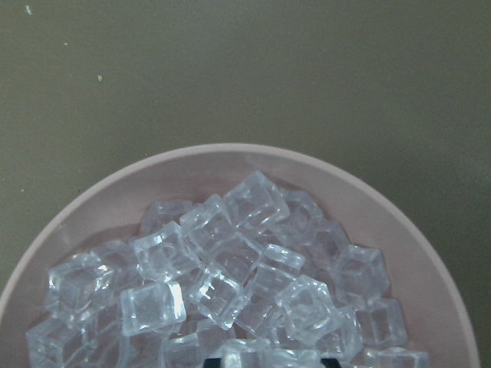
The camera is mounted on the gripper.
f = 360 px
Q1. Hey, how wide's the ice at column 152, row 306? In centimeters, please.
A1. Approx. 3.0 centimeters

Q2. What depth would a depth sensor at the camera report for the ice at column 152, row 306? In centimeters, please.
A2. Approx. 17.8 centimeters

